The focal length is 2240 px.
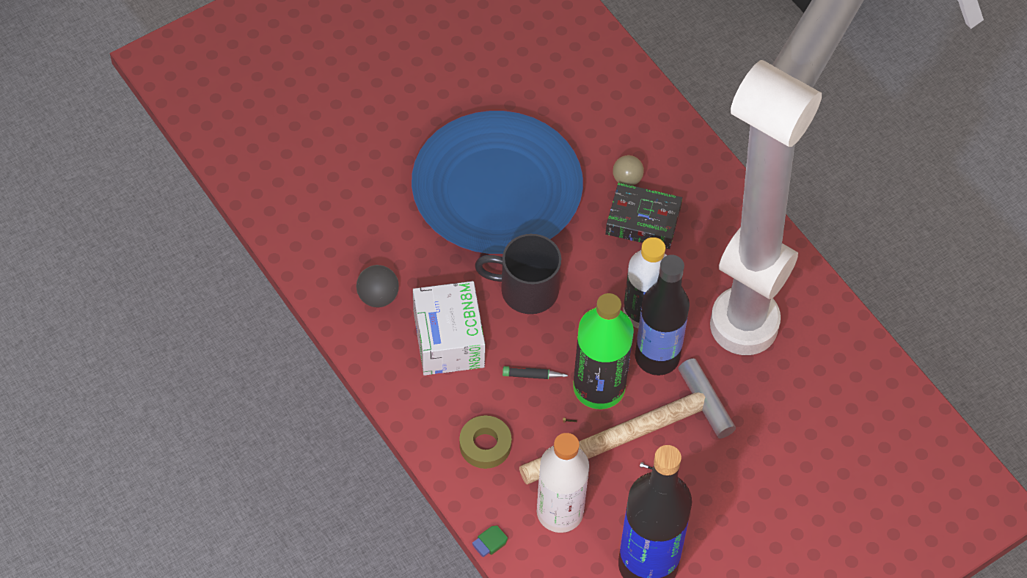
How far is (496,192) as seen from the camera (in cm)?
309.1

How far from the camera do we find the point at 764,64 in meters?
2.468

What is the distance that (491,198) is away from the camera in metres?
3.086

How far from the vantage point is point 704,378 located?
9.602ft

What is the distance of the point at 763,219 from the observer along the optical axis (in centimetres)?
268.3

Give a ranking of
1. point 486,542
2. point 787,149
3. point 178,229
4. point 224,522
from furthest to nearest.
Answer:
point 178,229
point 224,522
point 486,542
point 787,149

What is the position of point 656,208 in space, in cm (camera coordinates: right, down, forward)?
(19.5, -10.9, 305.4)

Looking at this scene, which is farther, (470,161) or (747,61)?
(747,61)

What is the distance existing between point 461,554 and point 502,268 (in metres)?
0.718

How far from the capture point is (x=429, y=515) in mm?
3560

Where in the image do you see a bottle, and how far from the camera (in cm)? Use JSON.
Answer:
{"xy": [663, 320], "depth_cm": 283.3}

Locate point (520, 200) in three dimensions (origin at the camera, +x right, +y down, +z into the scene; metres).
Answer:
(0.010, -0.122, 3.085)

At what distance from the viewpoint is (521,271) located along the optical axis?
9.930 ft

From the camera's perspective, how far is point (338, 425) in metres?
3.637

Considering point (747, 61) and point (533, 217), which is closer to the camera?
point (533, 217)

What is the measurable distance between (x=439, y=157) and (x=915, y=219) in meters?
1.101

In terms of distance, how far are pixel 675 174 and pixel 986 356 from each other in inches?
34.42

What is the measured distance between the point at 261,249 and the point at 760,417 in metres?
0.709
